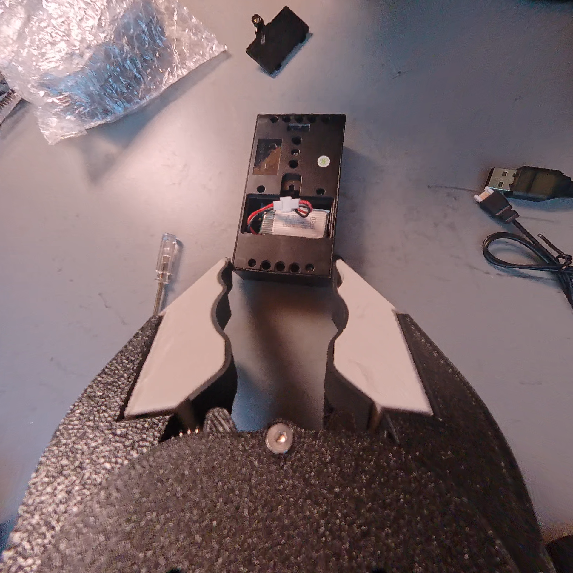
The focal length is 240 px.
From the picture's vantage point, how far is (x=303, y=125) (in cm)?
15.0

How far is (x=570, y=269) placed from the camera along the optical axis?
127 mm

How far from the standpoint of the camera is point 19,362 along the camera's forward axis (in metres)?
0.163

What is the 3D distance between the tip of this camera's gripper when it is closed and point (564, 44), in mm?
246

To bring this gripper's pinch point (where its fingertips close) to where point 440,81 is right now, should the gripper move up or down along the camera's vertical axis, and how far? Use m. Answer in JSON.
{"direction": "up", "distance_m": 0.132}

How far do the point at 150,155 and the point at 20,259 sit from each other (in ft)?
0.406

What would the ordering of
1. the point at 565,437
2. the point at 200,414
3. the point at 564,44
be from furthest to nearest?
1. the point at 564,44
2. the point at 565,437
3. the point at 200,414

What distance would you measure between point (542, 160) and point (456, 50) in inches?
4.03

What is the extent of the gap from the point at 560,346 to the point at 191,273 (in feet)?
0.718

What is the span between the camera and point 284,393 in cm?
14.1

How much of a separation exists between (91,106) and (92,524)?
242 millimetres

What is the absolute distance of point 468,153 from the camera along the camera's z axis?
0.159 meters

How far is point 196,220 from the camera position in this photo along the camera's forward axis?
171 mm

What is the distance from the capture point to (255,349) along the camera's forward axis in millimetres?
148

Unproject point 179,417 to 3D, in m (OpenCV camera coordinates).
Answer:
(-0.027, 0.033, 0.061)

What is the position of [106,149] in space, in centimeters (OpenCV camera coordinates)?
(-14.4, -11.0, 19.2)

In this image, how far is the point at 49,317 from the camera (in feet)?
0.549

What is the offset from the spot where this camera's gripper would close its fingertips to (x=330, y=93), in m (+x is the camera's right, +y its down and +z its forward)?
(0.033, -0.130, 0.027)

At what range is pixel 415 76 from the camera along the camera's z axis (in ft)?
0.573

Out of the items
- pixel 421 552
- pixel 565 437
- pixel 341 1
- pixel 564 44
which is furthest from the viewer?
pixel 341 1

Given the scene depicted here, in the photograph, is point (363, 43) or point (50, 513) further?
point (363, 43)

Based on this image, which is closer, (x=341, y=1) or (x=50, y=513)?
(x=50, y=513)

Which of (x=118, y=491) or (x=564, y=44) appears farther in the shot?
(x=564, y=44)

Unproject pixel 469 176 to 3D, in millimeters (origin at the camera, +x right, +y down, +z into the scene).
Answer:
(118, -71, 155)

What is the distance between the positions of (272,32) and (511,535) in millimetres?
286

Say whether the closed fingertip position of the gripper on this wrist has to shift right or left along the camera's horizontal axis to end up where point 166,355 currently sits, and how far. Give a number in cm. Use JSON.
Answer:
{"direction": "left", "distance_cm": 3.8}

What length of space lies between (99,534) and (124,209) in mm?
193
